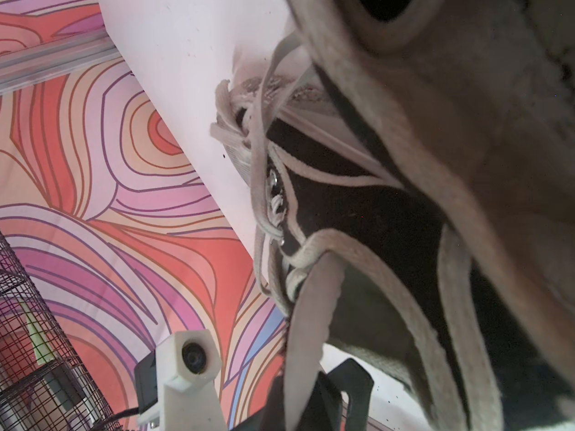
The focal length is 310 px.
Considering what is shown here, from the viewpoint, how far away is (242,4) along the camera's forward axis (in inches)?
8.12

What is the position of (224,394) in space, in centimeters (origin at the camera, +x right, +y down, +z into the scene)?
(-10.5, 28.1, 52.2)

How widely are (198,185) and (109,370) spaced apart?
31.0 cm

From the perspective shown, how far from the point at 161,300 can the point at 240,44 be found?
16.78 inches

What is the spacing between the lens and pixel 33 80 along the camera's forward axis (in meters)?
0.55

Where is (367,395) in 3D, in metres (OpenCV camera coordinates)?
(0.042, 0.088, 0.160)

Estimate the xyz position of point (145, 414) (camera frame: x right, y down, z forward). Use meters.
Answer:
(-0.089, 0.117, 0.197)

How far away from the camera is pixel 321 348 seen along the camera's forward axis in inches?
3.37

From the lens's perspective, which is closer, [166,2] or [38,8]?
[166,2]

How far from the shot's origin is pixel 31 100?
53.9 centimetres

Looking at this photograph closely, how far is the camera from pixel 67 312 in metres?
0.49

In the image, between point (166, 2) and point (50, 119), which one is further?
point (50, 119)

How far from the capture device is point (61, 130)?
54.2 centimetres

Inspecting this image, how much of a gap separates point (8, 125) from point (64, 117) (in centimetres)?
7.9

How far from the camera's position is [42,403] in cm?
43.3

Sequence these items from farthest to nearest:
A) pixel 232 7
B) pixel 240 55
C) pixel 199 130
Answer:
pixel 199 130, pixel 240 55, pixel 232 7

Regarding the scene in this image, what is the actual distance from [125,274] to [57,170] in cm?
19.7

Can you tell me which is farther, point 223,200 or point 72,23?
point 72,23

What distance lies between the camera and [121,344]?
496 mm

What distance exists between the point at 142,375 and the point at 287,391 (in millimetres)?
171

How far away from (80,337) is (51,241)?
149 mm

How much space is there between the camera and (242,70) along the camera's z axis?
24.7cm

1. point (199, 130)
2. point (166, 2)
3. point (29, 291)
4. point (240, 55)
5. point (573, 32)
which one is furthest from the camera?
point (29, 291)
